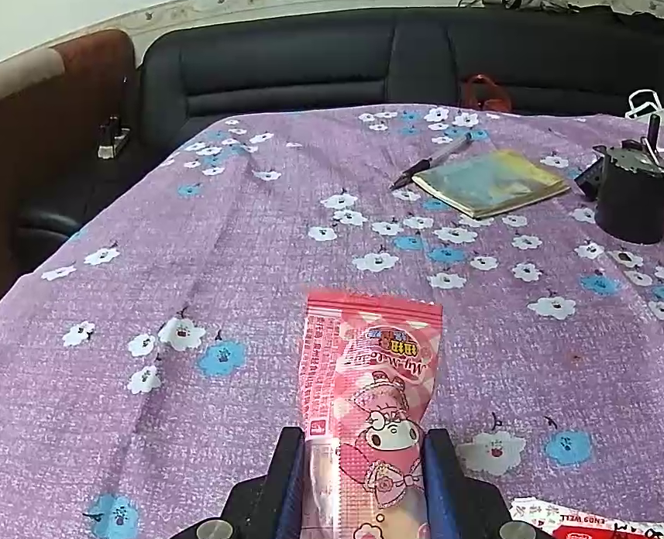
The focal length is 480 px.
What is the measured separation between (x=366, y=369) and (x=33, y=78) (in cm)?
141.3

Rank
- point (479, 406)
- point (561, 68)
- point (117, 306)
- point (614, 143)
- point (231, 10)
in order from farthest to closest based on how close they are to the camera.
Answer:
1. point (231, 10)
2. point (561, 68)
3. point (614, 143)
4. point (117, 306)
5. point (479, 406)

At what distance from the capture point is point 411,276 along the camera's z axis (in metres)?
0.270

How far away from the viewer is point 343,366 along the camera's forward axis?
12.2 cm

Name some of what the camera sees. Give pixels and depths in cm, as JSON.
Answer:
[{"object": "counter", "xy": [98, 403], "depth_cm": 20.3}, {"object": "pink snack packet", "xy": [369, 441], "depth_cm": 10.5}]

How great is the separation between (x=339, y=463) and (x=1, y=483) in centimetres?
17.4

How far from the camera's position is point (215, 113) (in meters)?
1.372

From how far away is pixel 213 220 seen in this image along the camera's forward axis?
0.351 m

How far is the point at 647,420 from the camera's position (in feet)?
0.545

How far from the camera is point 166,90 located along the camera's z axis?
1.373m

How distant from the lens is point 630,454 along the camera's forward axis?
0.506ft

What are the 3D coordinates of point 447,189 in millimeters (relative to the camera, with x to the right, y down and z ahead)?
(88, -63, 356)

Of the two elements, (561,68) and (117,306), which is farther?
(561,68)

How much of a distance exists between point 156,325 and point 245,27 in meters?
1.375

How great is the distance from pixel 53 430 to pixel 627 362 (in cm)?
27.7

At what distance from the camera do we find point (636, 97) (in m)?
1.117

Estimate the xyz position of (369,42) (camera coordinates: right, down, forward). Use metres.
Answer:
(0.097, -0.652, 1.249)

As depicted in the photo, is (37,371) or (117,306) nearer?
(37,371)
